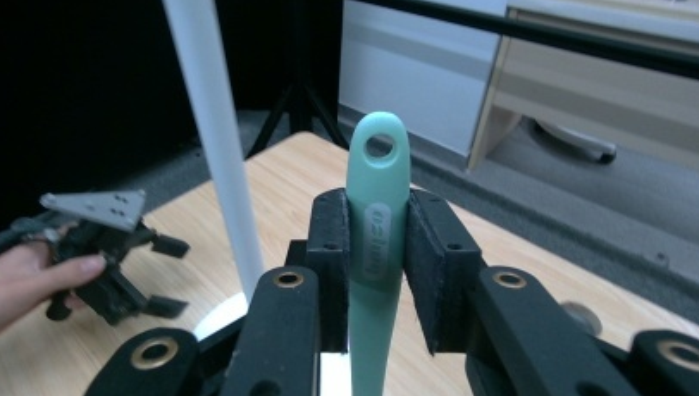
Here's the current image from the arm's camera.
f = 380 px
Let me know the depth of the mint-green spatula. 10.7 cm
